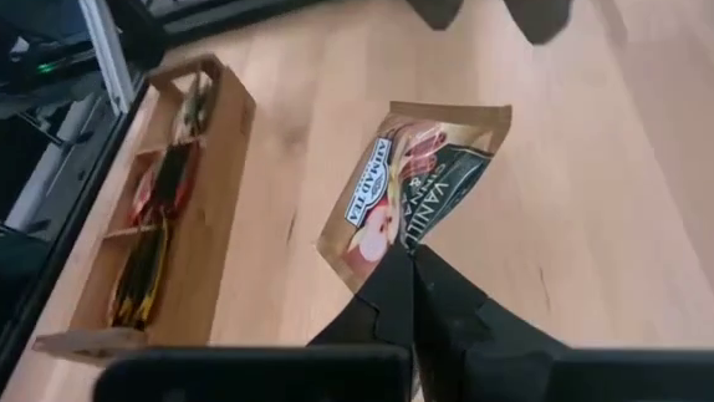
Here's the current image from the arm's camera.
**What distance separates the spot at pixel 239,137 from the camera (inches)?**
14.0 inches

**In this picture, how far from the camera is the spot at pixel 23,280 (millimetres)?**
372 millimetres

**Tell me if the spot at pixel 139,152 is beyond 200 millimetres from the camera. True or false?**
True

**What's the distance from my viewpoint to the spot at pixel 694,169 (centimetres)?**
22.5 centimetres

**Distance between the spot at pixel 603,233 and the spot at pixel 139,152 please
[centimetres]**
34.0 centimetres

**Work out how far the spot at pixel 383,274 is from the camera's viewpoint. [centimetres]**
8.6 centimetres

